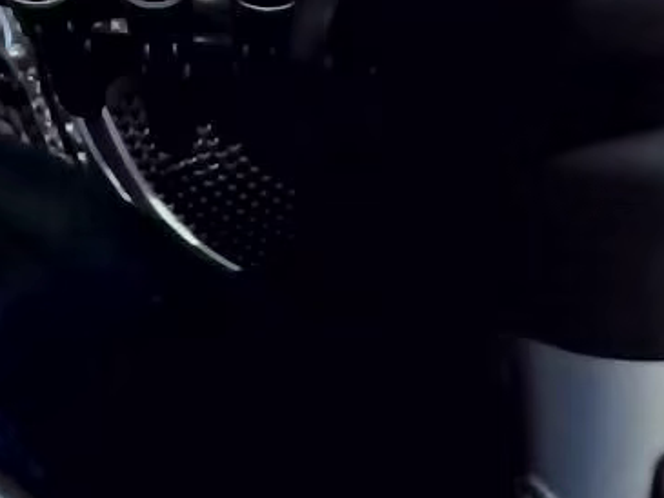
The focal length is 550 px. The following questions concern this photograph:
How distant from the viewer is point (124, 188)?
21.69 inches

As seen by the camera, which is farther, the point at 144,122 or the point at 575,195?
the point at 144,122

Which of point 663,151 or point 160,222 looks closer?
point 663,151

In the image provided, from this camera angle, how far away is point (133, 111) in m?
0.50

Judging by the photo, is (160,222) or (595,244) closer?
(595,244)

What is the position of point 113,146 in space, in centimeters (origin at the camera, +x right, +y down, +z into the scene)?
(-22.4, -10.5, 53.8)

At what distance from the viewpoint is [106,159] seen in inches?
21.42

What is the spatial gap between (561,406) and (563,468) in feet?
0.05

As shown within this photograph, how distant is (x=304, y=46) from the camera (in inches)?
5.39

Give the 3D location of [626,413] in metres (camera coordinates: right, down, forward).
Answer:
(0.041, 0.023, 0.084)

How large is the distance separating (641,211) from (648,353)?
0.02 metres

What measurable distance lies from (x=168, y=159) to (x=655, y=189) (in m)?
0.46

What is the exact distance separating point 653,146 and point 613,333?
28mm

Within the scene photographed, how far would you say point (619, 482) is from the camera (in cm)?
8.8

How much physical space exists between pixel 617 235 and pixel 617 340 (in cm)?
1.4

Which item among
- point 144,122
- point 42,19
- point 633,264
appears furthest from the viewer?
point 144,122

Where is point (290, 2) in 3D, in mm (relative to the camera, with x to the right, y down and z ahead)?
(-8, -45, 96)

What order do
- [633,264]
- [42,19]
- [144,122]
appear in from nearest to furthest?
1. [633,264]
2. [42,19]
3. [144,122]

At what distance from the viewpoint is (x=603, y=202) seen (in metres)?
0.10

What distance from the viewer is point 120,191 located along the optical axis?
54.0 centimetres

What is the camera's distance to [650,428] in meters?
0.08

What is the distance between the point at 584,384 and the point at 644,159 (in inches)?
2.10

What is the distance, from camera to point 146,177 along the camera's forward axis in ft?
1.75
